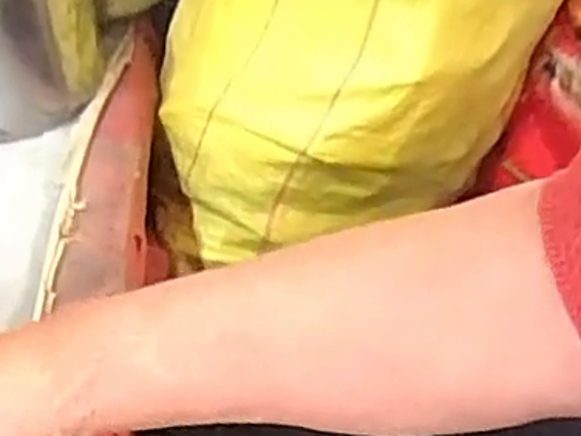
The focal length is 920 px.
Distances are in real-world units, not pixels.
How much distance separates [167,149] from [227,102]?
6.3 cm

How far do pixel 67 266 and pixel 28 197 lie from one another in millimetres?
68

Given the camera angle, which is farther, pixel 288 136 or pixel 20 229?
pixel 288 136

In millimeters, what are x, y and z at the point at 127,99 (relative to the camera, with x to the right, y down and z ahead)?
(-108, -77, 615)

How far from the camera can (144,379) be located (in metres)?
0.318

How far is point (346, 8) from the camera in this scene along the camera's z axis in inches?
21.72

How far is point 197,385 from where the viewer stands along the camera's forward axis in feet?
1.059

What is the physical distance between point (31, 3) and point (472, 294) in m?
0.321

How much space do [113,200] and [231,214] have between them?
0.110 meters

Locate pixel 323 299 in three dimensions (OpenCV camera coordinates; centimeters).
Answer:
(1.2, 3.0, 33.7)

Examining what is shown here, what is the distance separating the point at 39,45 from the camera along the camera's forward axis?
54.9cm

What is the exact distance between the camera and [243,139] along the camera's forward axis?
1.951 ft

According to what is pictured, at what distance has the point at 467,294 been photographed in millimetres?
336

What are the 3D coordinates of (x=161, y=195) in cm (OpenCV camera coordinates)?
(-8.8, -1.5, 62.5)

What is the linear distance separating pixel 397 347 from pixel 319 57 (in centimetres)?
27.7

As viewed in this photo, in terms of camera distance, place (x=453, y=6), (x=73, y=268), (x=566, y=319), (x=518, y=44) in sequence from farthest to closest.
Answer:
(x=518, y=44) → (x=453, y=6) → (x=73, y=268) → (x=566, y=319)

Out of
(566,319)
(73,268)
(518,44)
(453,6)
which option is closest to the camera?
(566,319)

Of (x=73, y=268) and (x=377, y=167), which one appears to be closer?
(x=73, y=268)

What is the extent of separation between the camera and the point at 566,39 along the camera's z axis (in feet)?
2.076

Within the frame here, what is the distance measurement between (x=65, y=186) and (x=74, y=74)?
88mm

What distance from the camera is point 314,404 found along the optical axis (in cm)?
33.8

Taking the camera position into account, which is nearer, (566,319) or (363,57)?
(566,319)

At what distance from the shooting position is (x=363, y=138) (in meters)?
0.579
